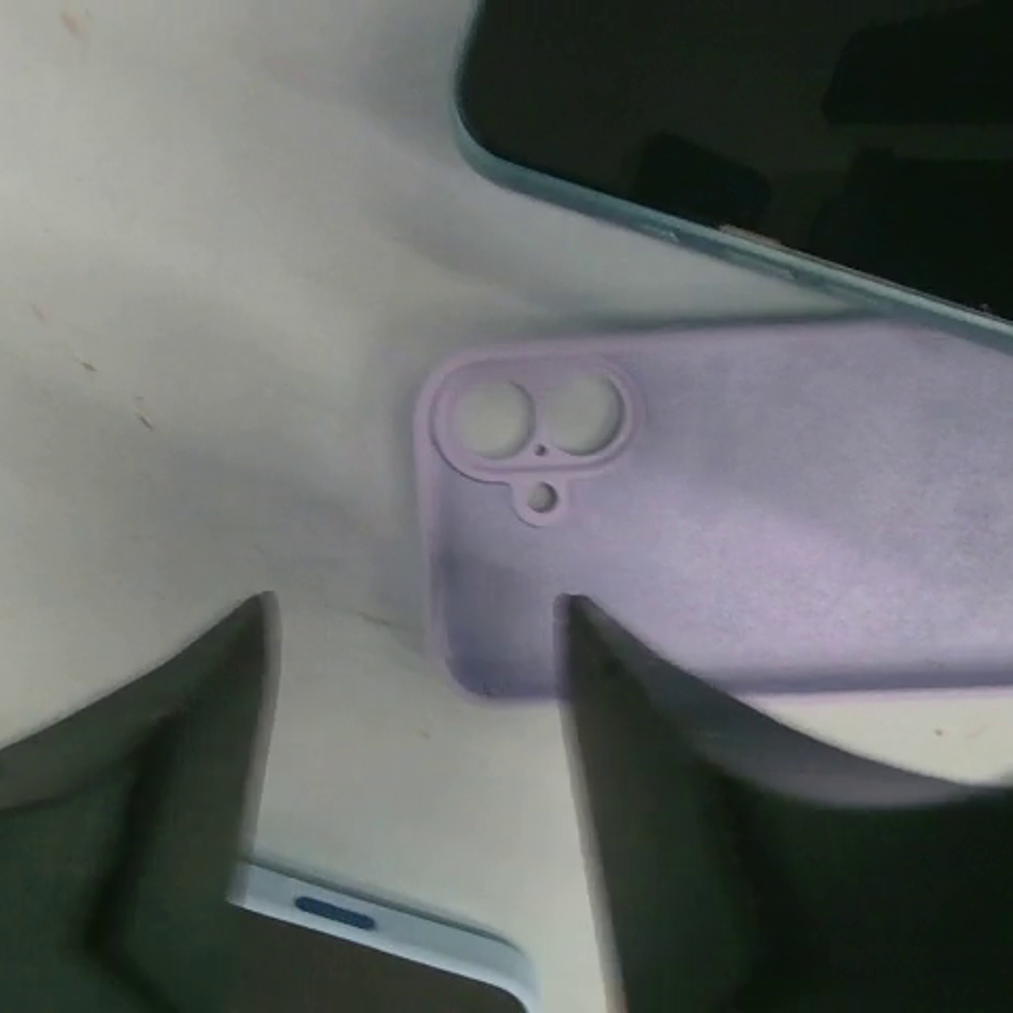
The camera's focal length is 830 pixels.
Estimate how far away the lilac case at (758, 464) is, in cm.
17.6
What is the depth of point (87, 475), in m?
0.178
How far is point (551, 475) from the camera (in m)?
0.171
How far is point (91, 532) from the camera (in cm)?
18.1
